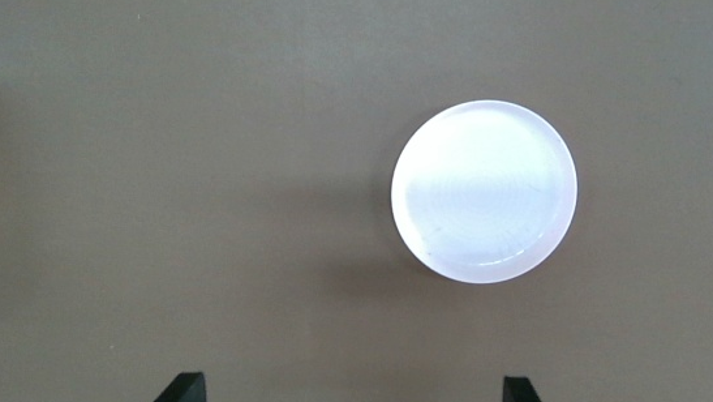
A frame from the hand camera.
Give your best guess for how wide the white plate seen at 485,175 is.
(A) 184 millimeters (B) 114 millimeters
A

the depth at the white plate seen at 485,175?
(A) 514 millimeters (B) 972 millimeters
A

